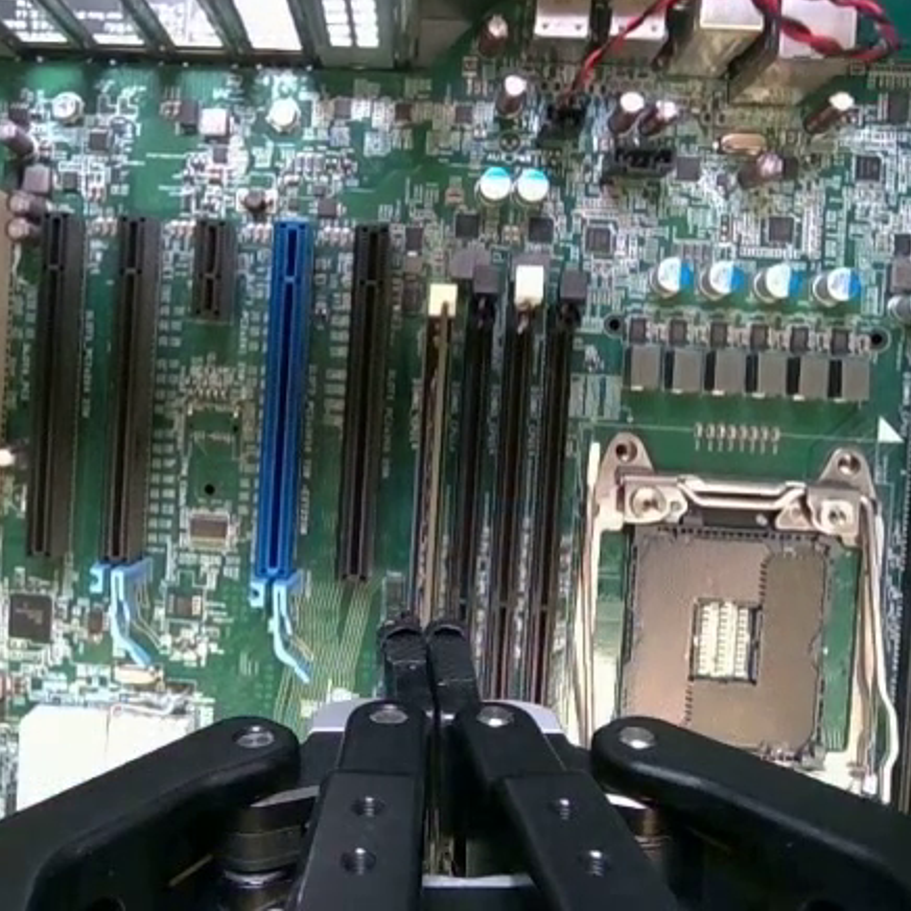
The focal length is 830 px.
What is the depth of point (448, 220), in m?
0.213
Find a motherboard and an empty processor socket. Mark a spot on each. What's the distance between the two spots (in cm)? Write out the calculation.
Motherboard: pixel (195, 452), depth ≈ 21.8 cm
Empty processor socket: pixel (726, 629), depth ≈ 20.9 cm
Difference in the image plane ≈ 14.4 cm
Depth difference = 21.8 − 20.9 = 0.9 cm
Distance = √(difference in the image plane² + depth difference²) = √(14.4² + 0.9²) = 14.4 cm
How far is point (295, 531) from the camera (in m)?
0.216
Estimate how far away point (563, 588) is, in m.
0.211
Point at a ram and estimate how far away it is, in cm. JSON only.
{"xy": [433, 452], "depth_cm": 21.1}
